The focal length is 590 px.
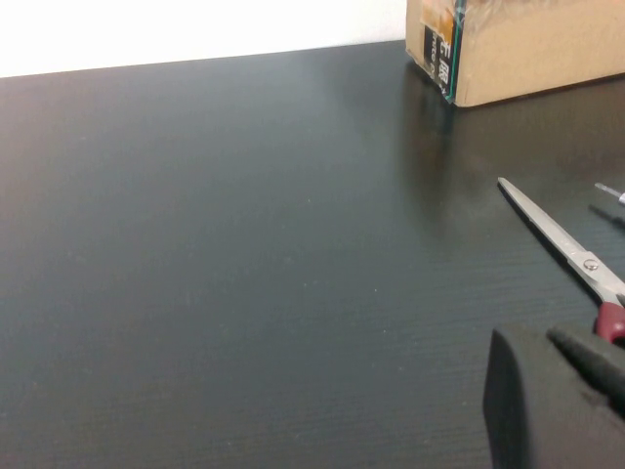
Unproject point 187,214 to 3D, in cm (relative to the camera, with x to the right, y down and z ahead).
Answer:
(-7.8, -2.2, 38.3)

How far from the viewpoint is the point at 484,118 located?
1.490ft

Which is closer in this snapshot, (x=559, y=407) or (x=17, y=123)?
(x=559, y=407)

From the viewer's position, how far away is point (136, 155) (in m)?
0.443

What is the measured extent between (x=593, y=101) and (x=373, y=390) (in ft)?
1.064

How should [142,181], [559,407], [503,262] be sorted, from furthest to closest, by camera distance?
[142,181] → [503,262] → [559,407]

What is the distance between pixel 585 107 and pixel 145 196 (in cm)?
33.4

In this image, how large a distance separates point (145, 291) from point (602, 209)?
274 mm

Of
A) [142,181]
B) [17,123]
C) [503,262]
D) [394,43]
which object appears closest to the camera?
[503,262]

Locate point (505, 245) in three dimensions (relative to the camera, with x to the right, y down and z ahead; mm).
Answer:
(113, -1, 343)

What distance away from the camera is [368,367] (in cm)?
28.3

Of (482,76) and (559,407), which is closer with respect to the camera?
(559,407)

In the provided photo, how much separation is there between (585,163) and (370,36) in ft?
0.858

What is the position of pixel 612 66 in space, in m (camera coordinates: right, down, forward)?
(0.242, -0.144, 0.475)

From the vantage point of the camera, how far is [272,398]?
0.273m

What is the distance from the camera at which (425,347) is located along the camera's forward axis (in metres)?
0.290

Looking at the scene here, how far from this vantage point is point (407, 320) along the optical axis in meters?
0.303

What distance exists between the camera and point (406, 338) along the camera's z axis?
11.60 inches

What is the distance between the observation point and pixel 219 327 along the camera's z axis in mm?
308

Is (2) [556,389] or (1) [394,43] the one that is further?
(1) [394,43]

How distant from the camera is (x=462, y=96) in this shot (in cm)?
45.7

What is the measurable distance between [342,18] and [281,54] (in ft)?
0.216

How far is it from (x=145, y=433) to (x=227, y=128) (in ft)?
0.878
